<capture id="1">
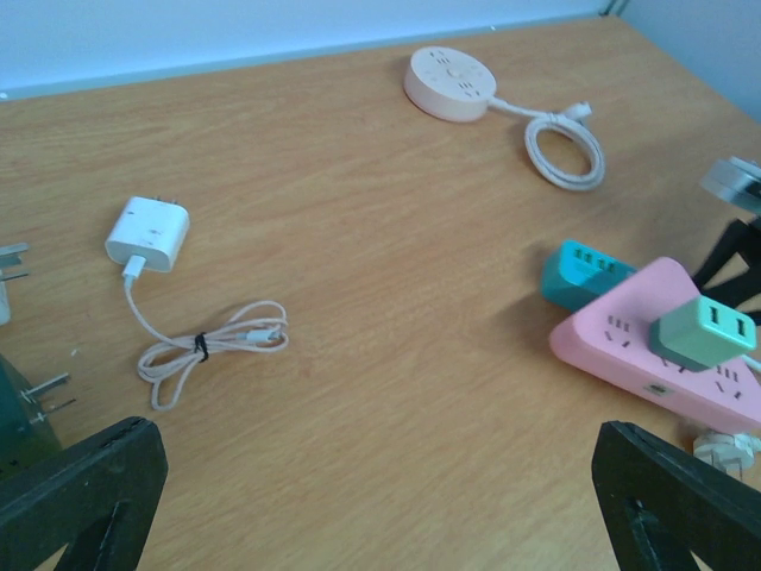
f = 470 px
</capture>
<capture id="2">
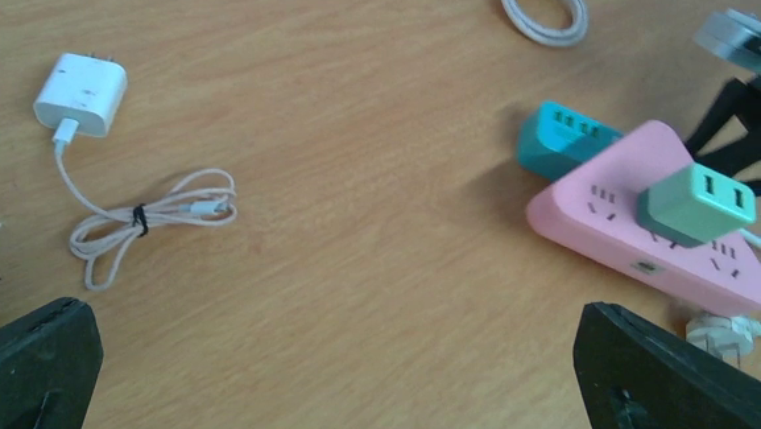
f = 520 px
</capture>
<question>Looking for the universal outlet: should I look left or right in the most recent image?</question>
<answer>right</answer>
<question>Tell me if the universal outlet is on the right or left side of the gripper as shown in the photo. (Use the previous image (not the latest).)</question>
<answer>right</answer>
